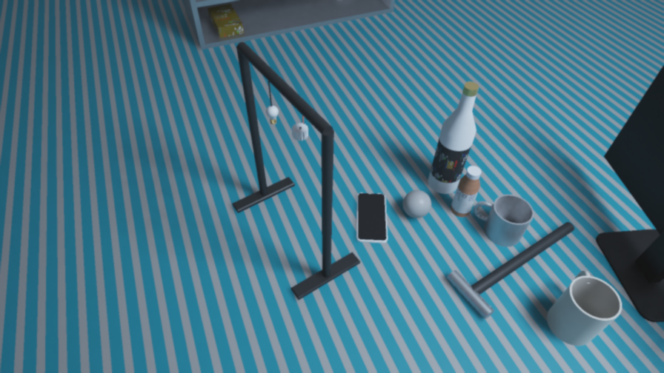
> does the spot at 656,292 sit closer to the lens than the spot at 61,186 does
yes
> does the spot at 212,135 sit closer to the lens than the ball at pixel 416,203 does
no
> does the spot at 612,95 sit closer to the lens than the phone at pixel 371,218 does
no
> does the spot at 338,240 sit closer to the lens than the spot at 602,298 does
no
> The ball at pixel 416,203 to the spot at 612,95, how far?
861mm
